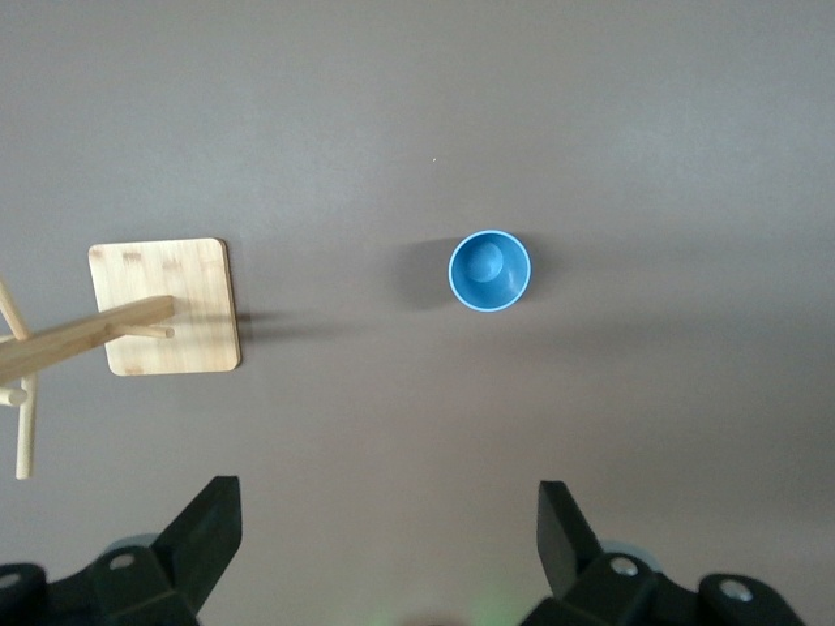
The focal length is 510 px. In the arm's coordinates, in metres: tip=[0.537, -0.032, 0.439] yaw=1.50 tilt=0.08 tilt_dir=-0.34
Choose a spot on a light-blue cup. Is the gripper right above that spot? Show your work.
Light-blue cup: at (491, 261)
Going straight down, the gripper lands at: (421, 308)
Gap right in the image ≈ 0.082 m
Gap up in the image ≈ 0.056 m
Image right, in the arm's axes = (cos(yaw), sin(yaw)) = (cos(1.50), sin(1.50)) = (0.071, 0.997)
Image up, in the arm's axes = (-sin(yaw), cos(yaw)) = (-0.997, 0.071)
Move = gap right · image right + gap up · image up = 0.082 · (0.071, 0.997) + 0.056 · (-0.997, 0.071) = (-0.050, 0.086) m
Goal = tip + move = (0.537, -0.032) + (-0.050, 0.086) = (0.487, 0.054) m
Length of the move = √((-0.050)² + 0.086²) = 0.099 m
Lined up (within 0.02 m)? 0.099 ≥ 0.02, so no
